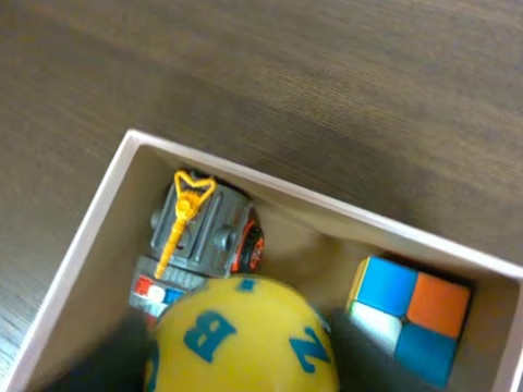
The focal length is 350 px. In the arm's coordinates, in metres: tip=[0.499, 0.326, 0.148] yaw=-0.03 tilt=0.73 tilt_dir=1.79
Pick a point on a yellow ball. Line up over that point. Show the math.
Yellow ball: pixel (242, 341)
Going straight down, the gripper lands at: (240, 324)
Offset right in the picture ≈ 0.005 m
Offset up in the picture ≈ -0.001 m
Picture right, in the arm's axes = (cos(yaw), sin(yaw)) = (cos(-0.03), sin(-0.03)) = (1.000, -0.030)
Picture up, in the arm's axes = (-sin(yaw), cos(yaw)) = (0.030, 1.000)
Move = offset right · picture right + offset up · picture up = 0.005 · (1.000, -0.030) + (-0.001) · (0.030, 1.000) = (0.005, -0.001) m
Goal = tip + move = (0.499, 0.326) + (0.005, -0.001) = (0.504, 0.325) m
Distance to move = √(0.005² + (-0.001)²) = 0.005 m
Lined up before moving (within 0.02 m)? 0.005 < 0.02, so yes
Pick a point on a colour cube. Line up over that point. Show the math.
Colour cube: pixel (408, 305)
Going straight down, the gripper lands at: (240, 324)
Offset right in the picture ≈ 0.063 m
Offset up in the picture ≈ 0.004 m
Picture right, in the arm's axes = (cos(yaw), sin(yaw)) = (cos(-0.03), sin(-0.03)) = (1.000, -0.030)
Picture up, in the arm's axes = (-sin(yaw), cos(yaw)) = (0.030, 1.000)
Move = offset right · picture right + offset up · picture up = 0.063 · (1.000, -0.030) + 0.004 · (0.030, 1.000) = (0.063, 0.002) m
Goal = tip + move = (0.499, 0.326) + (0.063, 0.002) = (0.562, 0.328) m
Distance to move = √(0.063² + 0.002²) = 0.063 m
Lined up before moving (within 0.02 m)? 0.063 ≥ 0.02, so no
